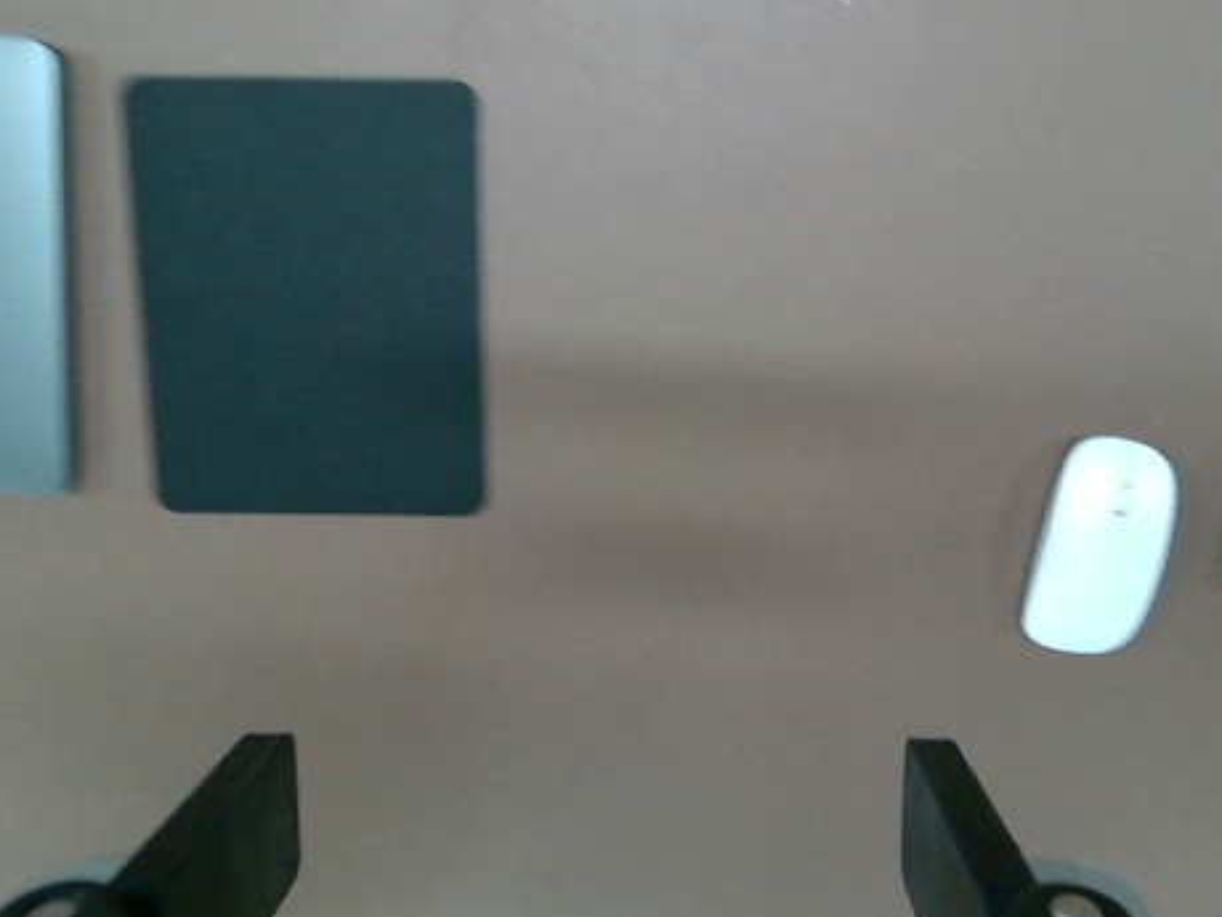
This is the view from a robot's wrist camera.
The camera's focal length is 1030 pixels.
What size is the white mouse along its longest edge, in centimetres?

11.1

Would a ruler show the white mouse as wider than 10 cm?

no

